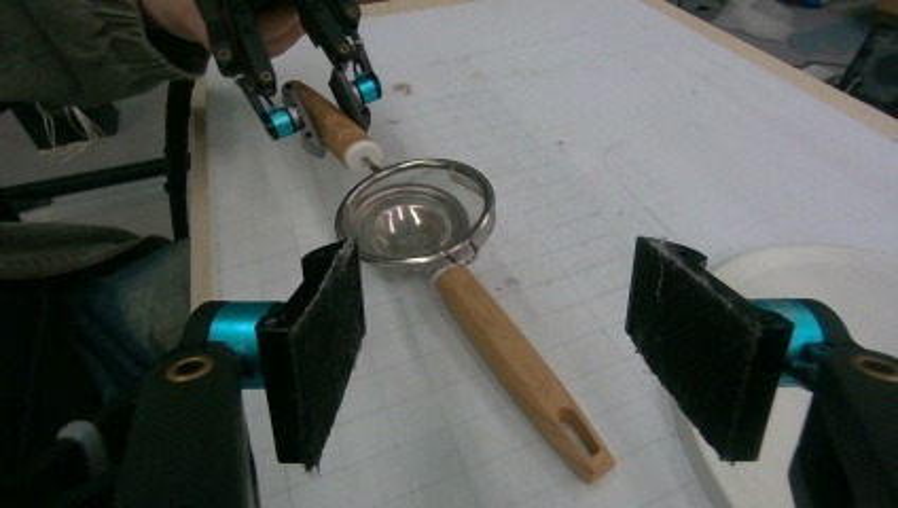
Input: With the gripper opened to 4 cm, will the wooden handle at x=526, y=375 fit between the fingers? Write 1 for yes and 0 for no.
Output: 1
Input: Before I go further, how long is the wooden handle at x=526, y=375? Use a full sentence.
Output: The longest visible dimension of the wooden handle at x=526, y=375 is 11.7 cm.
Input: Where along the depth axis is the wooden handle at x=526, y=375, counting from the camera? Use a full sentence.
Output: The wooden handle at x=526, y=375 appears at a camera distance of 20.8 cm.
